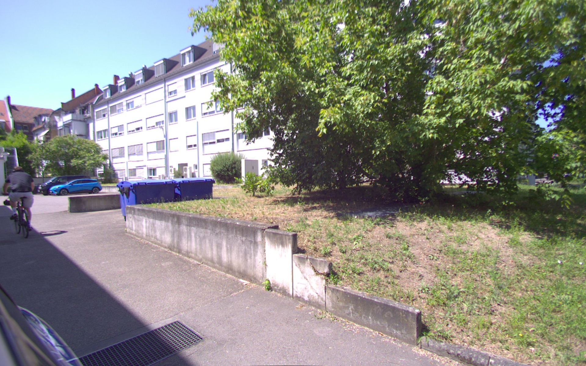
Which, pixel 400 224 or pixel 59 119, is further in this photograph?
pixel 59 119

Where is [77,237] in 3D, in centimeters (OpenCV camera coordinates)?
(-510, 131, 734)

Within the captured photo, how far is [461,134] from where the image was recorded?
5188 millimetres

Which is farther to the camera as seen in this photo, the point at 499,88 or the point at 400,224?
the point at 400,224

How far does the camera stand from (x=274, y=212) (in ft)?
18.0

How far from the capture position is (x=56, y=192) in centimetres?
2864

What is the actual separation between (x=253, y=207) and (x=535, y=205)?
17.7ft

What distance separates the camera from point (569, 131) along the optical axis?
5149 mm

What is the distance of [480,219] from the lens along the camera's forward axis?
470 cm

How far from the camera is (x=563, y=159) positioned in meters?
5.02

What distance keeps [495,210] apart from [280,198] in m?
5.09

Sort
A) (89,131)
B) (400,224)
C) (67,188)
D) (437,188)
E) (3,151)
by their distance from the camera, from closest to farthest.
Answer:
(400,224) → (437,188) → (67,188) → (3,151) → (89,131)

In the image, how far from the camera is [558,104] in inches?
275

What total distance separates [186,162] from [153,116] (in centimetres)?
887

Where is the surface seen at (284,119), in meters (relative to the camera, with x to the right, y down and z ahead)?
(-0.08, -1.45, 7.27)

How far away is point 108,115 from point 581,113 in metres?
51.8

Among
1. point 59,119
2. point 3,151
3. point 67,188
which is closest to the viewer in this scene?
point 67,188

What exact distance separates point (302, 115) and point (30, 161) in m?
51.2

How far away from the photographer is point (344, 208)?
19.5 feet

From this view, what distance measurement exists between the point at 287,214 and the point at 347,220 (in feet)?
3.50

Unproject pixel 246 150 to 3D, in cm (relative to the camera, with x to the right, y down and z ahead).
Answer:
(-378, -278, 2761)

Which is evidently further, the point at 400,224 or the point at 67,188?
the point at 67,188

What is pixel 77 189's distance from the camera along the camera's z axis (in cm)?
2984
